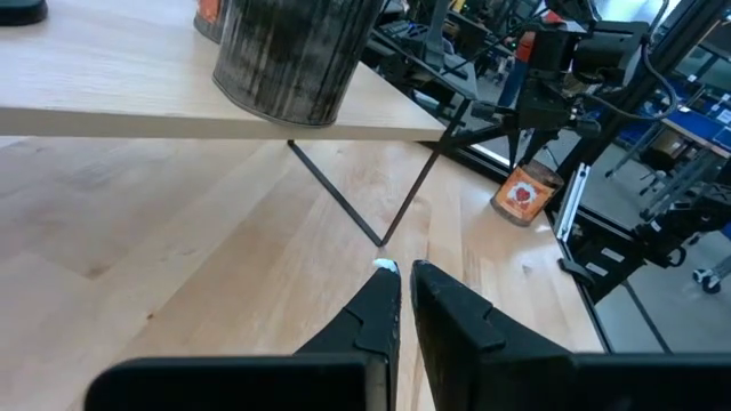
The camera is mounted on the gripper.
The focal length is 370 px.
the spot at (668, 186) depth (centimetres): 374.6
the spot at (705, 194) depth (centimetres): 65.8
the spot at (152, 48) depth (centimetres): 21.0
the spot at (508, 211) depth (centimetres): 59.4
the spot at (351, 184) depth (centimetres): 47.8
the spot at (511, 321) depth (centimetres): 6.9
